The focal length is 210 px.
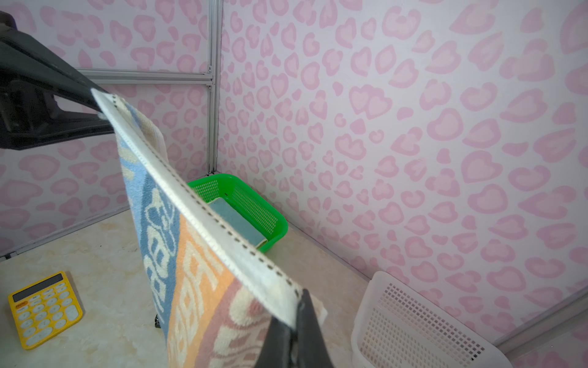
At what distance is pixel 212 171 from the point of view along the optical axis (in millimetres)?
1033

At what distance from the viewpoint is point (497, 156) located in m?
0.460

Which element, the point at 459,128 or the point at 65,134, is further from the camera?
the point at 459,128

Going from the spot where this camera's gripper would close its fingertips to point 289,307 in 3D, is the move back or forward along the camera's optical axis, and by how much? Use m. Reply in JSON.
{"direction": "back", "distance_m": 0.018}

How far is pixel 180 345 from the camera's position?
150 mm

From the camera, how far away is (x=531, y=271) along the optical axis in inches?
19.22

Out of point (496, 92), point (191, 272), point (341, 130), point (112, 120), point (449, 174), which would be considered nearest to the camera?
point (191, 272)

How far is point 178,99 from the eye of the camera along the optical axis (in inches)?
30.24

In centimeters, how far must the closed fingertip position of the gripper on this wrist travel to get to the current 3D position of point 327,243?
74.1

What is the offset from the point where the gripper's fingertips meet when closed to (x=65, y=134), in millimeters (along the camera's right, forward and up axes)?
(-177, 66, 87)

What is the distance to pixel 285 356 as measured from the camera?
0.061m

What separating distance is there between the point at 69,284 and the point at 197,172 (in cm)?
57.9

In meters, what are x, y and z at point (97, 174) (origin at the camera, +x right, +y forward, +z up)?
(-0.631, 0.664, 0.031)

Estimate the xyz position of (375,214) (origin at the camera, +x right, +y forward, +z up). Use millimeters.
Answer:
(266, 660, -89)

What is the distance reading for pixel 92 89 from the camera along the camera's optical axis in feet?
0.516

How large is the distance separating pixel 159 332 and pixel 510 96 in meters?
0.898

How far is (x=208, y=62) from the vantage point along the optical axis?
2.597ft

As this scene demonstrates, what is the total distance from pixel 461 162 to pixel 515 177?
10.2cm

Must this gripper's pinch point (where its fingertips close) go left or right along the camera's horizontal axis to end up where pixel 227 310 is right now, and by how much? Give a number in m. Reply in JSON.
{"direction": "left", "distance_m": 0.031}

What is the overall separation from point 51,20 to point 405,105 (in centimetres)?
84.8

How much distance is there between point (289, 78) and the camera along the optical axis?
674mm

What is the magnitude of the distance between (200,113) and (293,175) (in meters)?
0.469

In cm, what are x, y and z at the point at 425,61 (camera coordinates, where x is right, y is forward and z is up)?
(31.0, 47.8, 26.9)

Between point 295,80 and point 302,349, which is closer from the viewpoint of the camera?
point 302,349

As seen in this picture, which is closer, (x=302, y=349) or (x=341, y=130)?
(x=302, y=349)

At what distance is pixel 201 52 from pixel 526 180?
1.004 metres

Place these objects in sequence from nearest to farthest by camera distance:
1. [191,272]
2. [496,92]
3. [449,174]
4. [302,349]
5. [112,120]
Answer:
[302,349] < [191,272] < [112,120] < [496,92] < [449,174]
